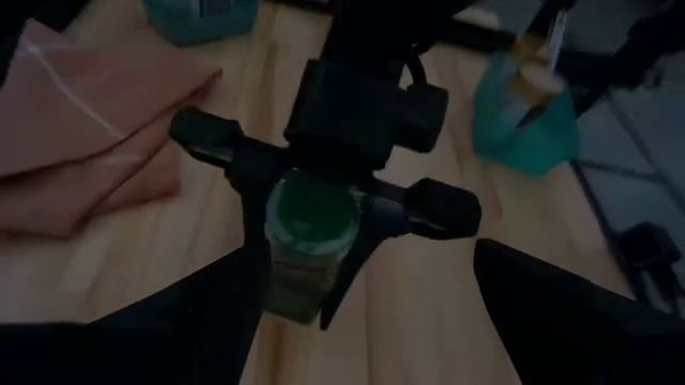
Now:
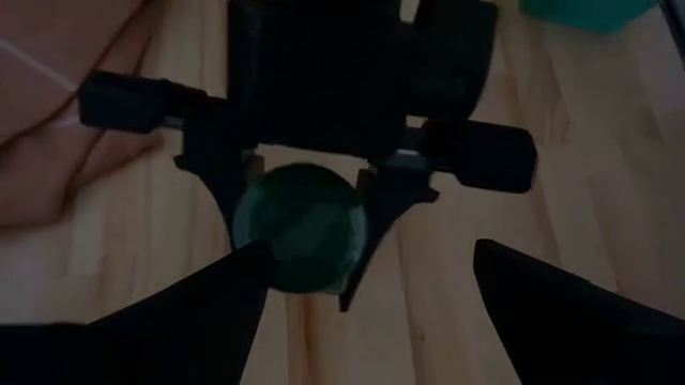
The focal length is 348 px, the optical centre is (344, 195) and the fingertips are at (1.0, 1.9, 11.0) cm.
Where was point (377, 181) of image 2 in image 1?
[364, 215]
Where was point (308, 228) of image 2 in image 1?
[318, 222]
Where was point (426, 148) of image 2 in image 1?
[406, 203]
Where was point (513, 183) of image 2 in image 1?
[463, 225]
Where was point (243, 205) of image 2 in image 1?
[272, 200]
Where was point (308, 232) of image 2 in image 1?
[317, 225]
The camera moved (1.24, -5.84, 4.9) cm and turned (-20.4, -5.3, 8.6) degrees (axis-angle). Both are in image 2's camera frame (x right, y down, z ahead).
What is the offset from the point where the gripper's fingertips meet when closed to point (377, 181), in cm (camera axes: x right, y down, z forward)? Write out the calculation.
Same point in image 1: (364, 215)
Lens distortion: small
With the camera's turn undone = (364, 215) rotated by (20.4, 5.3, -8.6) degrees = (392, 82)
Disparity in y = 82 - 181 = -99 px
Pixels from centre = 82 - 195 = -113 px
Depth = (focal length · move down - pixels from centre · move ahead) / disparity = (348 · (-5.84) - (-113) · 4.9) / (-99) = (-2032.32 - (-553.7)) / (-99) = -1478.62 / (-99) = 14.9 cm
Right of the camera = (x - centre x) · depth / focal length = (377 - 344) · 14.9 / 348 = 1.4 cm
Down from the camera = (y - centre y) · depth / focal length = (181 - 195) · 14.9 / 348 = -0.6 cm
From the fingertips = (right, down, depth) - fingertips = (1.4, -0.6, 14.9) - (1.0, 1.9, 11.0) = (0.4, -2.5, 3.9) cm
Between the fingers? no
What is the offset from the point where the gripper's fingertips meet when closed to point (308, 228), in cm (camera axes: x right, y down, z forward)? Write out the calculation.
Same point in image 1: (318, 222)
Lens distortion: small
With the camera's turn undone = (318, 222) rotated by (20.4, 5.3, -8.6) degrees = (345, 97)
Disparity in y = 97 - 228 = -131 px
Pixels from centre = 97 - 195 = -98 px
Depth = (focal length · move down - pixels from centre · move ahead) / disparity = (348 · (-5.84) - (-98) · 4.9) / (-131) = (-2032.32 - (-480.2)) / (-131) = -1552.12 / (-131) = 11.8 cm
Right of the camera = (x - centre x) · depth / focal length = (308 - 344) · 11.8 / 348 = -1.2 cm
Down from the camera = (y - centre y) · depth / focal length = (228 - 195) · 11.8 / 348 = 1.1 cm
From the fingertips = (right, down, depth) - fingertips = (-1.2, 1.1, 11.8) - (1.0, 1.9, 11.0) = (-2.2, -0.8, 0.8) cm
Between the fingers? maybe
